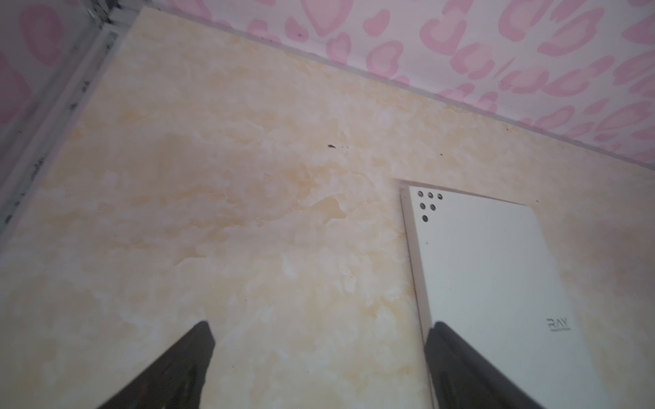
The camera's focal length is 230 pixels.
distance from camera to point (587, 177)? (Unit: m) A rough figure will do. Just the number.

0.43

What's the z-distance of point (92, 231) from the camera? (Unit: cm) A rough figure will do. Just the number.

20

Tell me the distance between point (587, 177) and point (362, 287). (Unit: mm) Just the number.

516

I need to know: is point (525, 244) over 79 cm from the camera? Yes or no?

no

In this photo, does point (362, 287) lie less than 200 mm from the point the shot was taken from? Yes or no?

no

